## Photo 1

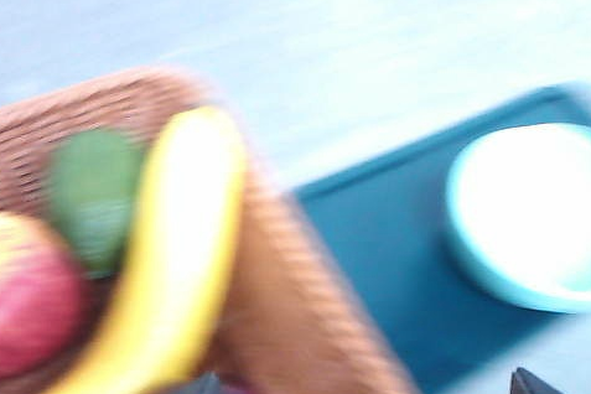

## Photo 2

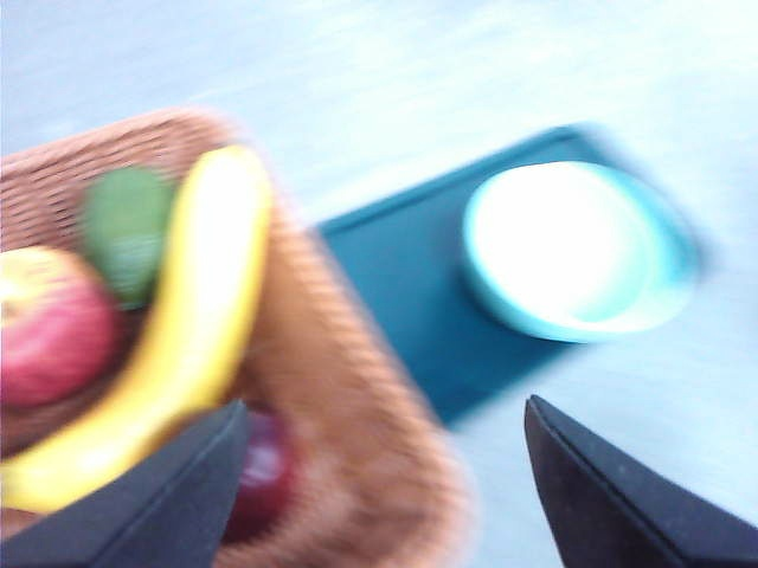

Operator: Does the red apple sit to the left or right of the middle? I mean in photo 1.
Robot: left
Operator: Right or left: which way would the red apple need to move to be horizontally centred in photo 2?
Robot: right
